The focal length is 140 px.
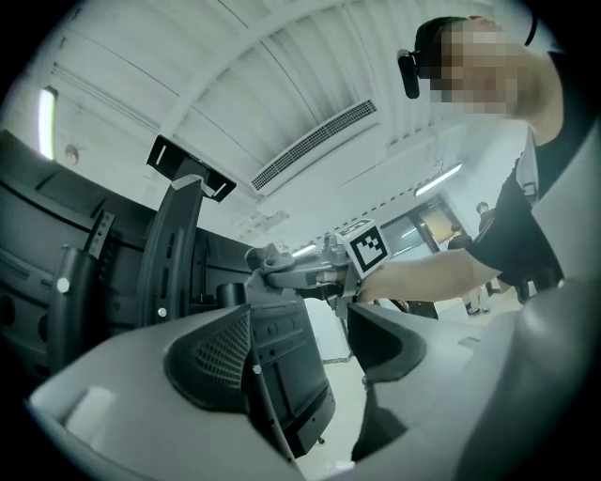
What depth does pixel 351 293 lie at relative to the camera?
0.192 m

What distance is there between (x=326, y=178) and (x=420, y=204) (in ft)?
9.941

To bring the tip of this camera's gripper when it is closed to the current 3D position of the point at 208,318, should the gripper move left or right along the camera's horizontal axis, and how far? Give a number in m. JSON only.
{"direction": "left", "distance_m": 0.052}

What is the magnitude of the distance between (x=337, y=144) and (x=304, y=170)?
1.352 feet

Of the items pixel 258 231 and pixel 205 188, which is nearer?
pixel 205 188

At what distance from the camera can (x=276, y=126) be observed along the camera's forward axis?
114.8cm

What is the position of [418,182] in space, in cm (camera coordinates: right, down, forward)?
(264.9, -122.0, 251.1)

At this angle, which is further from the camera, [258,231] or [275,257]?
[258,231]

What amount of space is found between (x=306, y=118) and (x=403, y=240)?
3317mm

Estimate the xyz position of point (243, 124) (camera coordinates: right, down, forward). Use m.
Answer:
(-0.510, -1.030, 1.044)

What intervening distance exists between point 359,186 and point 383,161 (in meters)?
0.703

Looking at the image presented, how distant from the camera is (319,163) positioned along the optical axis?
1.314 meters

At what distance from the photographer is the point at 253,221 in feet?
6.170

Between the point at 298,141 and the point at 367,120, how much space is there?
666 millimetres

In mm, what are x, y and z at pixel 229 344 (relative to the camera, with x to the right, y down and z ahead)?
(-37, 57, 60)

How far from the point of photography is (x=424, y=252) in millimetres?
2641

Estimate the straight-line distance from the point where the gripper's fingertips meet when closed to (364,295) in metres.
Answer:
0.140

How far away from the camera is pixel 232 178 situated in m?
1.519

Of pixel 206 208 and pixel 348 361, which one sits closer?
pixel 206 208

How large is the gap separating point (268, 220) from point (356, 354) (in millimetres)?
2457

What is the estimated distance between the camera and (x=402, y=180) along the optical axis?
235.8cm

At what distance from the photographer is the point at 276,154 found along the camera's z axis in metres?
1.423

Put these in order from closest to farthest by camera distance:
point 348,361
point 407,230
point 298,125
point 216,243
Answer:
point 216,243 → point 298,125 → point 348,361 → point 407,230

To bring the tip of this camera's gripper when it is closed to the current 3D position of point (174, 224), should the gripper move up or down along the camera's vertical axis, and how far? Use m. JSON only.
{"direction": "up", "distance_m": 0.076}

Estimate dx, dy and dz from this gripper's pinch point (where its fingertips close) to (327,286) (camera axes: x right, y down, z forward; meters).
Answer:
(0.034, 0.021, 0.096)

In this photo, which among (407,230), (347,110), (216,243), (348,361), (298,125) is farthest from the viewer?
(407,230)

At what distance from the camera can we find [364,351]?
64 mm
